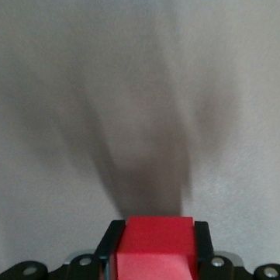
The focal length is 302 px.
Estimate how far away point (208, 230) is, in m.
0.147
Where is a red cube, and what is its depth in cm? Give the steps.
Pixel: (157, 262)
Edges: (116, 267), (195, 267)
Span in pixels = 195 − 116 = 79 px
Actual span ≈ 3.4 cm
Depth = focal length × actual span / span in pixels = 302 × 3.4 / 79 = 13.0 cm
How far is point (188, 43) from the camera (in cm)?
15.6
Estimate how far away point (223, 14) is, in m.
0.152
